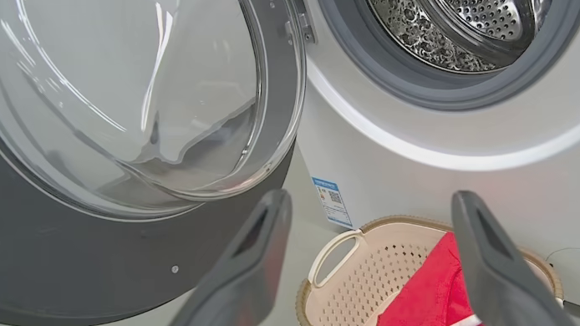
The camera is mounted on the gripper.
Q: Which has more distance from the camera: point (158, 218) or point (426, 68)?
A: Point (426, 68)
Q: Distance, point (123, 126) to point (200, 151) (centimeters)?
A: ~7.4 cm
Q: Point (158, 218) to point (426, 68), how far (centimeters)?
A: ~36.0 cm
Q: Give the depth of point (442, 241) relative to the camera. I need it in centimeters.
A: ~52.8 cm
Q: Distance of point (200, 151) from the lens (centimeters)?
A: ~43.1 cm
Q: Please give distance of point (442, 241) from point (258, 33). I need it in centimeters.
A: ~34.8 cm
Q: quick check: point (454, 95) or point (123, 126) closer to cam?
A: Point (123, 126)
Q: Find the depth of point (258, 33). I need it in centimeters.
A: ~47.5 cm
